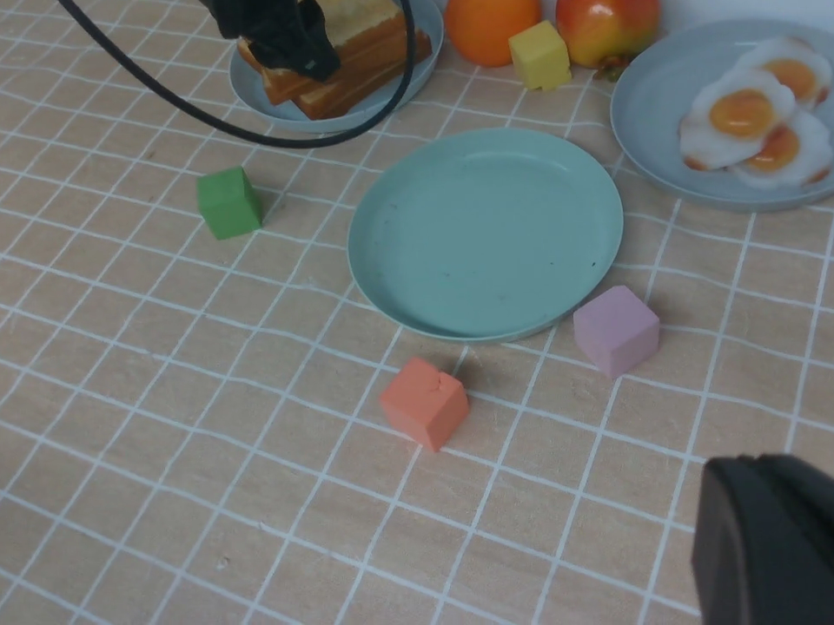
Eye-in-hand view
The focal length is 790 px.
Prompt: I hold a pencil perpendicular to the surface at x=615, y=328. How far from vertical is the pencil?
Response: around 2 deg

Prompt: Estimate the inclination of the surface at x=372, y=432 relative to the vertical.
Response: around 90 deg

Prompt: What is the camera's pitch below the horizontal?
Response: around 52 deg

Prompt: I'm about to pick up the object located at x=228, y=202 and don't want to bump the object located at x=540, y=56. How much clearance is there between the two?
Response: around 8.7 in

